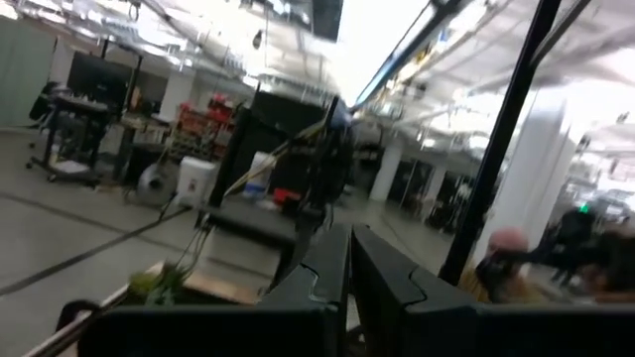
Prompt: Does the spot at pixel [40, 219] appear closer to the camera than the spot at pixel [558, 127] in this picture?
Options: No | Yes
Response: Yes

Prompt: how far away is the spot at pixel [76, 60] from the camera in this shot
Options: 156 centimetres | 326 centimetres
Response: 326 centimetres

Prompt: What distance separates the spot at pixel [40, 219] from the spot at pixel [558, 127]?
Options: 473 centimetres | 986 centimetres
Response: 473 centimetres

Prompt: Which is further into the scene, the spot at pixel [215, 47] or the spot at pixel [41, 257]?
Options: the spot at pixel [215, 47] | the spot at pixel [41, 257]
Response: the spot at pixel [215, 47]

Prompt: How far does the spot at pixel [289, 147] lie from the point of view of this shot?
Options: 78 centimetres | 138 centimetres | 45 centimetres | 25 centimetres
Response: 138 centimetres

Prompt: For this image, determine the depth of the spot at pixel [535, 47].
Options: 67 centimetres | 34 centimetres
Response: 67 centimetres

